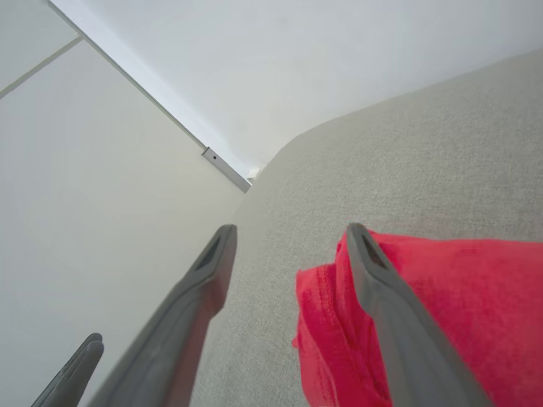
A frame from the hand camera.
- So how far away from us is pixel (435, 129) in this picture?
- 0.247 metres
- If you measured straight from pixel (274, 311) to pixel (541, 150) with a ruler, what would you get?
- 0.233 metres
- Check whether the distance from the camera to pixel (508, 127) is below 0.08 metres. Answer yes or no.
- No
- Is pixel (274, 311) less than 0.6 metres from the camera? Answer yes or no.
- Yes
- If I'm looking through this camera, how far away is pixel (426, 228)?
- 0.184 metres
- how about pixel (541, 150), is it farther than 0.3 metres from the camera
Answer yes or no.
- No
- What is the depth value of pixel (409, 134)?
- 0.268 metres
